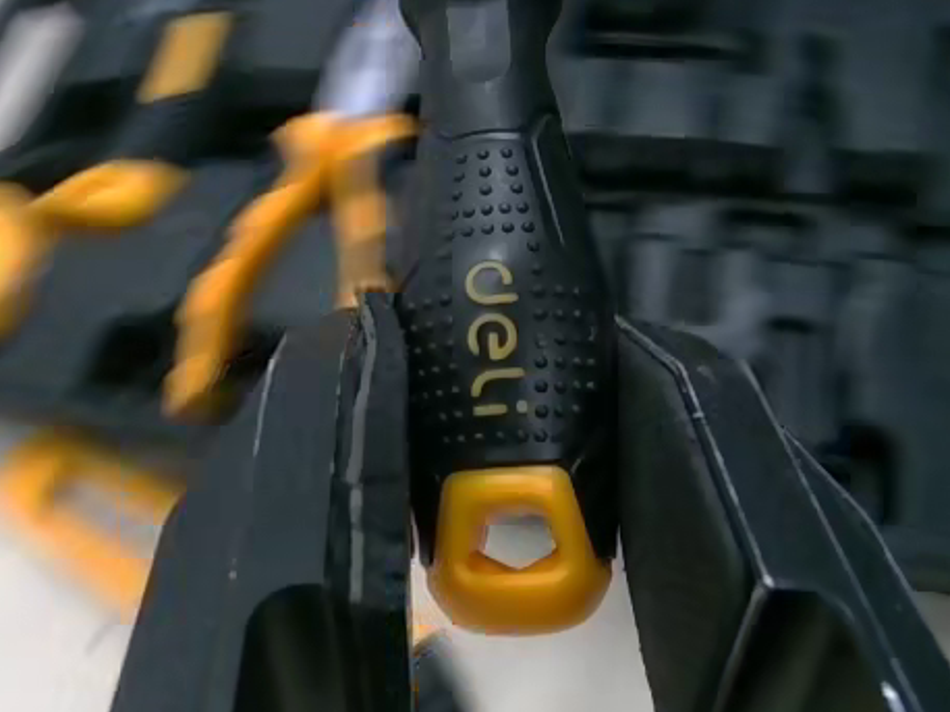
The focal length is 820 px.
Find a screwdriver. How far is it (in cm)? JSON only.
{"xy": [505, 310], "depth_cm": 8.3}
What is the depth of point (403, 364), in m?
0.076
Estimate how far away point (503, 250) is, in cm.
8.6
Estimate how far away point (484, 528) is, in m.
0.080
